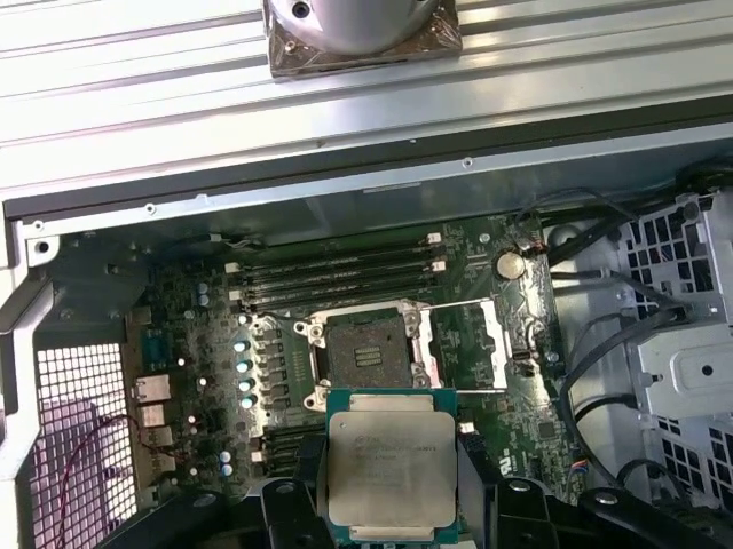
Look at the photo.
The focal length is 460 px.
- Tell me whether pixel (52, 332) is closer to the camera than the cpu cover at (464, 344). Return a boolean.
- true
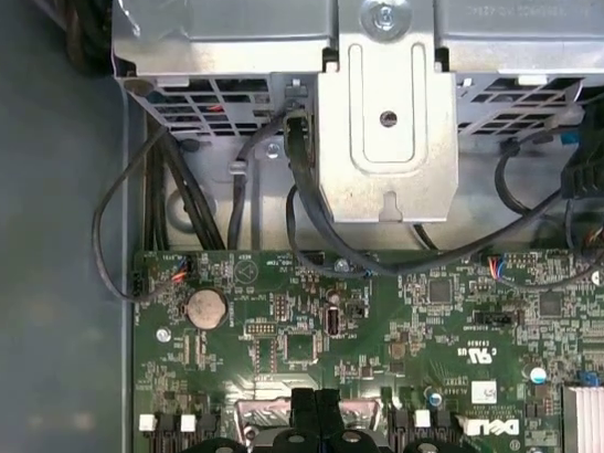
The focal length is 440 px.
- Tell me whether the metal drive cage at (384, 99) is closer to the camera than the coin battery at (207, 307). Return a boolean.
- true
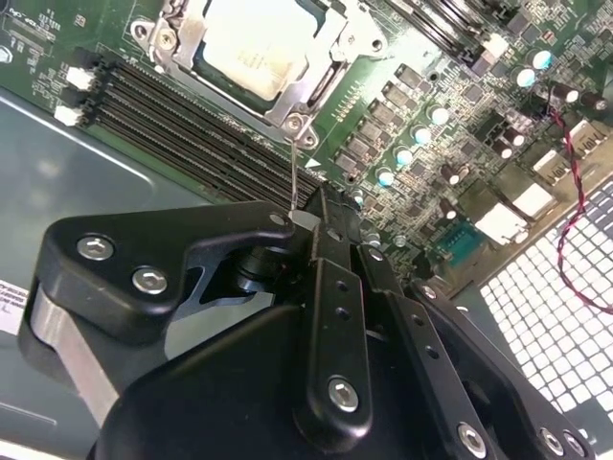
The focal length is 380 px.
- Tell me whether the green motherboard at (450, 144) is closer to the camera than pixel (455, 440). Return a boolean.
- false
